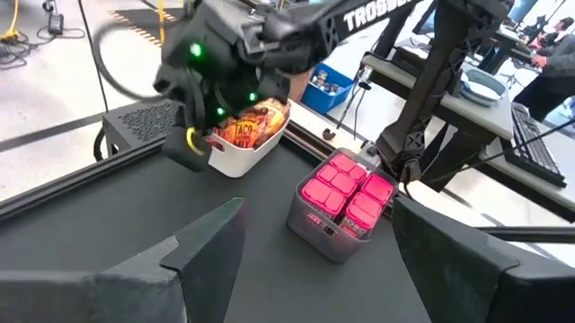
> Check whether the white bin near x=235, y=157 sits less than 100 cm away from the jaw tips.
yes
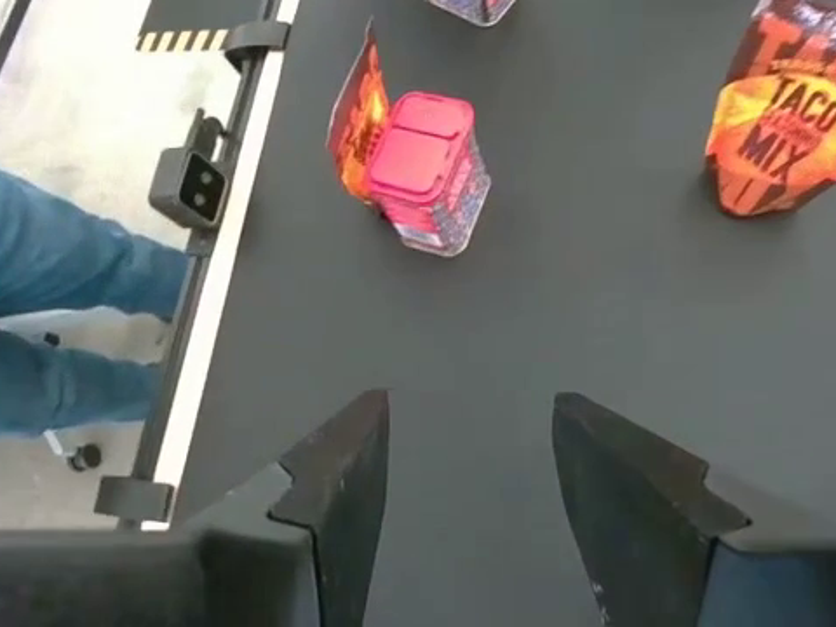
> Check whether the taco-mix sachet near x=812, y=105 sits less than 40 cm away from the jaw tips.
yes
